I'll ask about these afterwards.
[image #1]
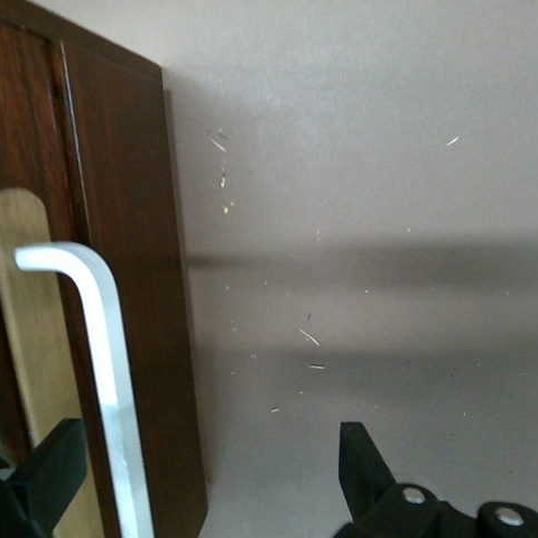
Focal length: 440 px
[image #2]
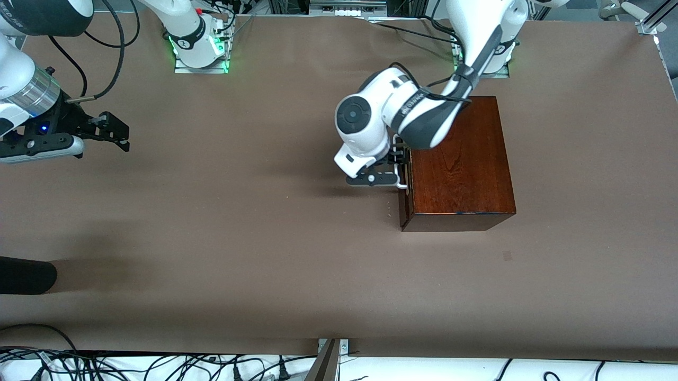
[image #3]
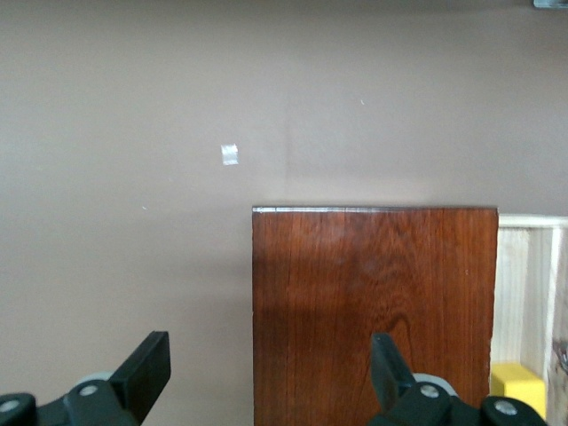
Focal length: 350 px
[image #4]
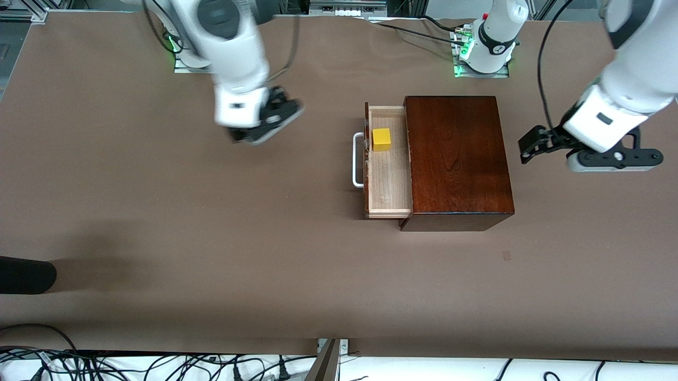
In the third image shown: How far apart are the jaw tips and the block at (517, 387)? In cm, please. 41.7 cm
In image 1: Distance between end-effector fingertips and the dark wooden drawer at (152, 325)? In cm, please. 11.3 cm
